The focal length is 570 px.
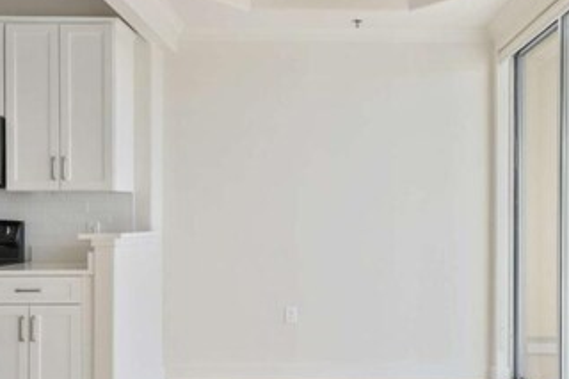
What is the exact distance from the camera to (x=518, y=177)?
4.00 meters

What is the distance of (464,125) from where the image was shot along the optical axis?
420 cm

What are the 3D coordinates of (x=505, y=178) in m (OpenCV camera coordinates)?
(1.64, -0.08, 4.07)

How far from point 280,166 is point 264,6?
3.72 feet

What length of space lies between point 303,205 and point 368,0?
5.00 feet

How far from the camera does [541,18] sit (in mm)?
3298

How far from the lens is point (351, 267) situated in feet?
13.8

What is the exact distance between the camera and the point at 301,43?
4.32m

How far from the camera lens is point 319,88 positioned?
4.29 meters

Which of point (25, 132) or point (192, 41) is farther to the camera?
point (192, 41)

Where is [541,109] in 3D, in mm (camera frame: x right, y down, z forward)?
(1756, -543, 3751)

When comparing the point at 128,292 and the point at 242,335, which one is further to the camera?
the point at 242,335

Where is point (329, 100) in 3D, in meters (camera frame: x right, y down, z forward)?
(0.35, -0.66, 4.28)

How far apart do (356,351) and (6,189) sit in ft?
8.68

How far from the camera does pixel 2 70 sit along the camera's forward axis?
3.72 m

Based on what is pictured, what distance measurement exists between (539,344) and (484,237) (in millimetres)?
851

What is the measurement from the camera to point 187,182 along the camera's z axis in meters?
4.33

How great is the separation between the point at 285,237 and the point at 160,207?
0.94 meters

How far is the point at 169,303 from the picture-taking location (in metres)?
4.29

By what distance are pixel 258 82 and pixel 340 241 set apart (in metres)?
1.34
